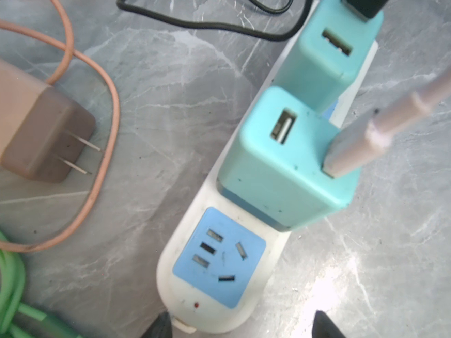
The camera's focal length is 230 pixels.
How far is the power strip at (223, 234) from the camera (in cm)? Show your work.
Actual size ≈ 5.0 cm
Edges: (185, 212), (274, 265)
Size in pixels = √((274 − 185)² + (265 − 212)²) = 104 px
Distance = focal length × actual size ÷ size in pixels = 230 × 5.0 ÷ 104 = 11.1 cm
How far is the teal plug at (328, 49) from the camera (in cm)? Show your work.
Actual size ≈ 2.5 cm
Edges: (301, 33), (360, 68)
Size in pixels = √((360 − 301)² + (68 − 33)²) = 69 px
Distance = focal length × actual size ÷ size in pixels = 230 × 2.5 ÷ 69 = 8.3 cm
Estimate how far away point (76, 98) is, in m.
0.137
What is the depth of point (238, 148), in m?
0.071
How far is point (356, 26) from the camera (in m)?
0.086
